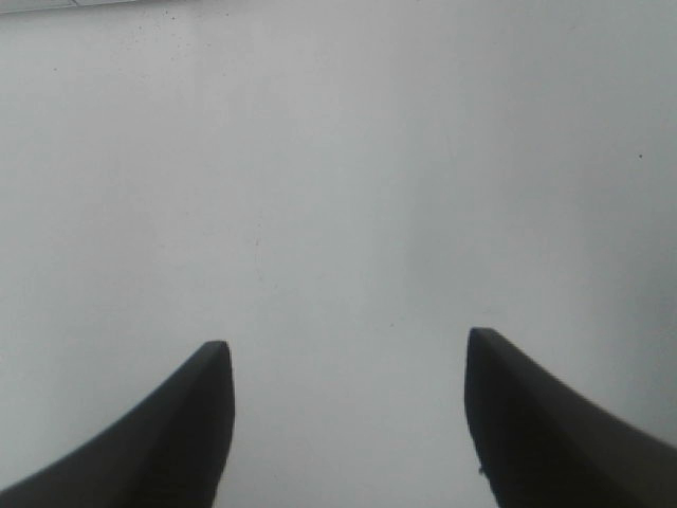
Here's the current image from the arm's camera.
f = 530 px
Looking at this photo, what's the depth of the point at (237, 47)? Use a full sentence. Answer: The point at (237, 47) sits 0.327 meters from the camera.
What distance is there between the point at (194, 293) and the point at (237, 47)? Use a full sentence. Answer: From the point at (194, 293) to the point at (237, 47) it is 0.155 meters.
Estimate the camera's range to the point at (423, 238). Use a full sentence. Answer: The camera is separated from the point at (423, 238) by 0.327 meters.
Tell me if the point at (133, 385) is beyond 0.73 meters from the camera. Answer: no
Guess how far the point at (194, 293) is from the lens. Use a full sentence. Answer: By my estimate, the point at (194, 293) is 0.333 meters from the camera.
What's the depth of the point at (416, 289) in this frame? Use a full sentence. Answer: From the lens, the point at (416, 289) is about 0.328 meters away.
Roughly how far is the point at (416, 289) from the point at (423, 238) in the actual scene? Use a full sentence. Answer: The real-world distance between the point at (416, 289) and the point at (423, 238) is approximately 0.032 meters.
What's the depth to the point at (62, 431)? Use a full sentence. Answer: The point at (62, 431) appears at a camera distance of 0.338 meters.
